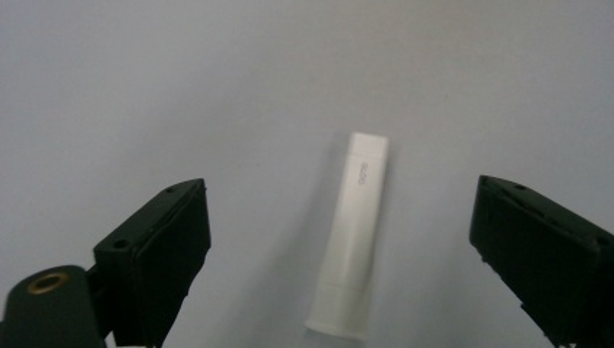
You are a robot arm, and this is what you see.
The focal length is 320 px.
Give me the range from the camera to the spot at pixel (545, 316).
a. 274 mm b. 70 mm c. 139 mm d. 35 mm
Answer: b. 70 mm
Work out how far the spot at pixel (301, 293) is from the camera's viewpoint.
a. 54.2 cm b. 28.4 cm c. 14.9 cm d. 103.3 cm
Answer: c. 14.9 cm
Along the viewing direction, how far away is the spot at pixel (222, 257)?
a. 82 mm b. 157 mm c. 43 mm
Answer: b. 157 mm
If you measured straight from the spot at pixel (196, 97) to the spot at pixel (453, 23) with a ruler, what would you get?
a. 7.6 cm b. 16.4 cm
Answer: b. 16.4 cm
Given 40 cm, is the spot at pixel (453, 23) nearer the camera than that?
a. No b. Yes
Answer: b. Yes
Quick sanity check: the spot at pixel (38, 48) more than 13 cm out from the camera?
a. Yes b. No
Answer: a. Yes
